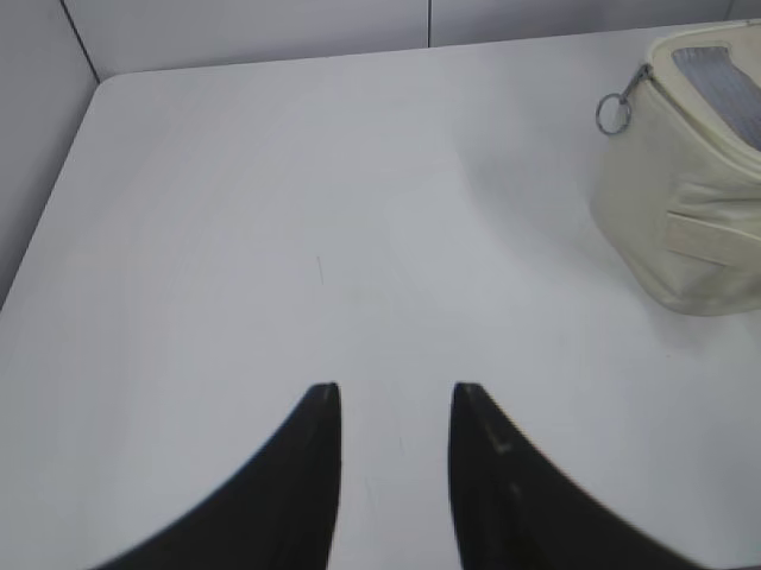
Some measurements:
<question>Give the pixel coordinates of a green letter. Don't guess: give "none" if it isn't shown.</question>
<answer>none</answer>
